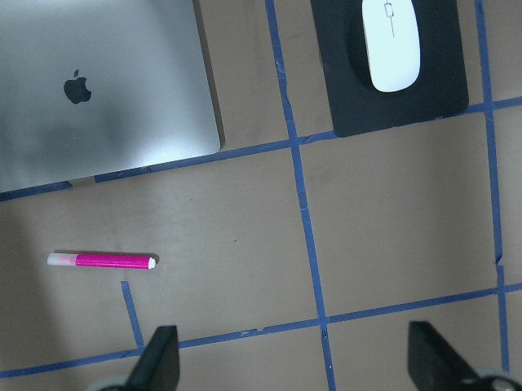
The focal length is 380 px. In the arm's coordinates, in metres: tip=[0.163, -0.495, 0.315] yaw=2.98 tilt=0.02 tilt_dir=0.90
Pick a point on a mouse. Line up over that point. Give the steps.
Mouse: pixel (390, 26)
Where the gripper would land: (276, 212)
Gap right in the image: about 0.129 m
Gap up in the image: about 0.214 m
Image right, in the arm's axes = (cos(yaw), sin(yaw)) = (cos(2.98), sin(2.98)) = (-0.987, 0.161)
Image up, in the arm's axes = (-sin(yaw), cos(yaw)) = (-0.161, -0.987)
Move = gap right * image right + gap up * image up = 0.129 * (-0.987, 0.161) + 0.214 * (-0.161, -0.987) = (-0.162, -0.190) m
Goal = tip + move = (0.163, -0.495) + (-0.162, -0.190) = (0.001, -0.685) m
Distance to move = sqrt((-0.162)^2 + (-0.190)^2) = 0.250 m
Already lined up (within 0.02 m)? 0.250 >= 0.02, so no
